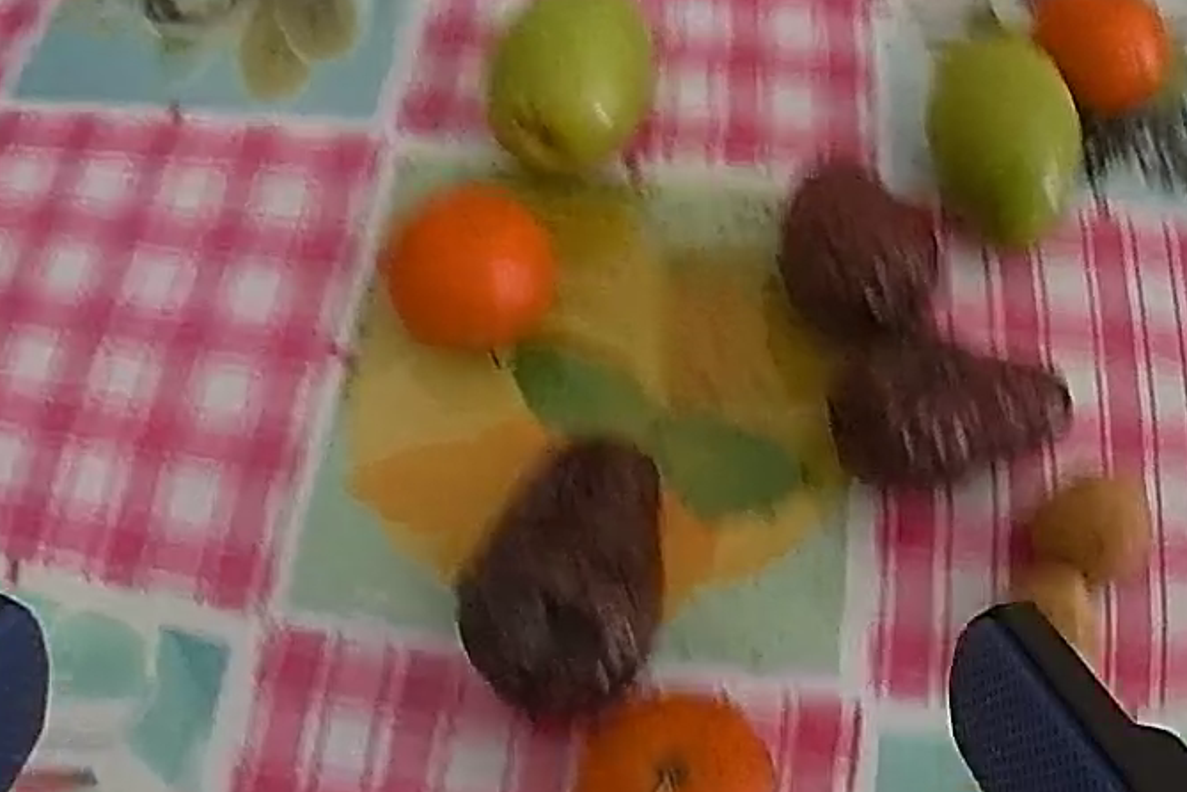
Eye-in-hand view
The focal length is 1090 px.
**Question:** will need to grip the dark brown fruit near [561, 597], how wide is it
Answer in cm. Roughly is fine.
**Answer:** 4

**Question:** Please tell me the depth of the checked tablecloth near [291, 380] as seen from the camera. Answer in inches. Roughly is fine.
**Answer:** 10

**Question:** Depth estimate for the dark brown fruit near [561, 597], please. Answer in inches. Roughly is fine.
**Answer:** 7

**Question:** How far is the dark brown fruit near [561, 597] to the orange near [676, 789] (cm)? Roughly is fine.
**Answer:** 4

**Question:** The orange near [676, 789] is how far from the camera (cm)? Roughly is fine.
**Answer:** 17

